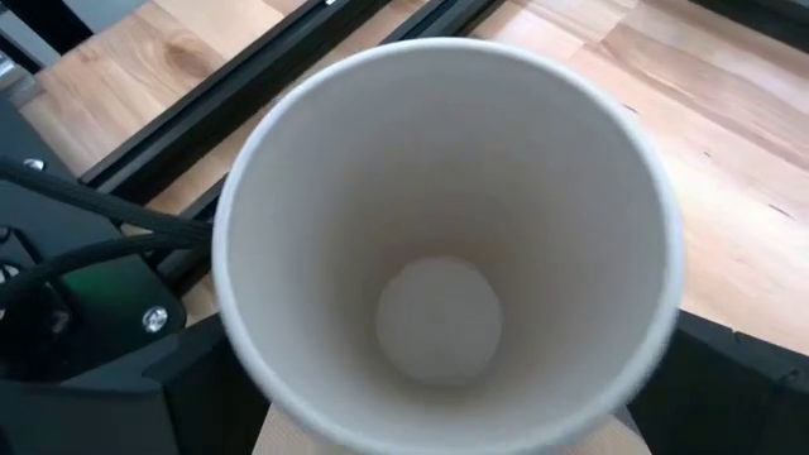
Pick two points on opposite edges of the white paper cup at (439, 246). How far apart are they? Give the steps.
Real size ≈ 8.2 cm
Edge pixels: (212, 246), (680, 246)
Size in pixels = 680 - 212 = 468 px
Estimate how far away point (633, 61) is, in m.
0.22
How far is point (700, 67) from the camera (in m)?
0.21
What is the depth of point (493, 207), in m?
0.12
